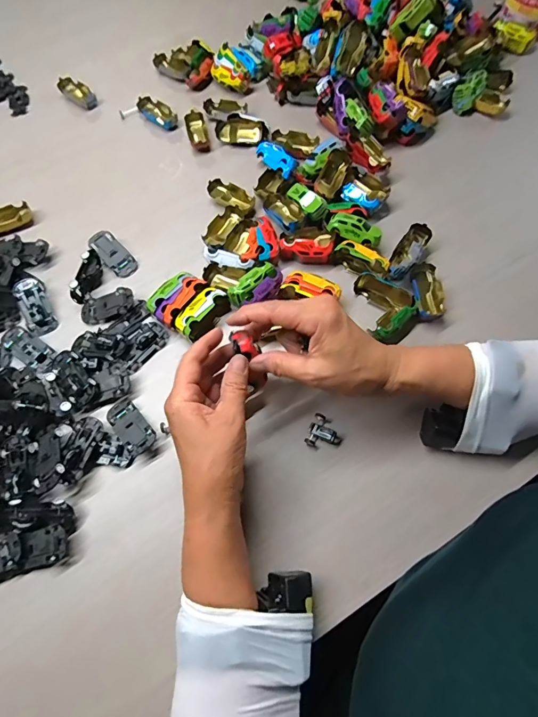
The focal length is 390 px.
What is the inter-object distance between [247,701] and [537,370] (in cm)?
33.3

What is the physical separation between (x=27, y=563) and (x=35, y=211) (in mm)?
423

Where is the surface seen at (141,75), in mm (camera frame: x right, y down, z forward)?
(-204, -454, 627)

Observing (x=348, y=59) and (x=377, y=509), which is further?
(x=348, y=59)

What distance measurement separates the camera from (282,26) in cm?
57.4

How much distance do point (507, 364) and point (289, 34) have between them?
1.864 feet

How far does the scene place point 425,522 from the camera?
0.354 metres

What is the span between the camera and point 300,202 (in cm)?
47.7

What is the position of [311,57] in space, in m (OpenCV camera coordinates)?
(0.063, -0.441, 0.573)

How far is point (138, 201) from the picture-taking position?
0.528 metres

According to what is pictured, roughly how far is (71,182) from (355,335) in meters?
0.468

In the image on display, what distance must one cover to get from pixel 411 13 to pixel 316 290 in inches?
16.91

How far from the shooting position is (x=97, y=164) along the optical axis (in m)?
0.556

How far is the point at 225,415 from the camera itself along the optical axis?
306 millimetres

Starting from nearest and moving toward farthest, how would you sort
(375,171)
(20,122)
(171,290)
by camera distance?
1. (171,290)
2. (375,171)
3. (20,122)

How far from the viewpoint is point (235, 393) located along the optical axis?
1.045 feet

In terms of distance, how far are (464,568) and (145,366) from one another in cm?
34.1

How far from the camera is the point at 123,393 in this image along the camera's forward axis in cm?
40.2

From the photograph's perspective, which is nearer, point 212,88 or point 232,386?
point 232,386

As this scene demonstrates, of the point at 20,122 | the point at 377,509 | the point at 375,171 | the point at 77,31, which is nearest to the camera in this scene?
the point at 377,509

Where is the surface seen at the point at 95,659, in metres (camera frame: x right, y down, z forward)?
(-0.153, 0.265, 0.345)

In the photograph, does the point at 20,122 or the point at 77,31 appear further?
the point at 77,31

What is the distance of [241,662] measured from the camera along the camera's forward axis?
0.271 metres
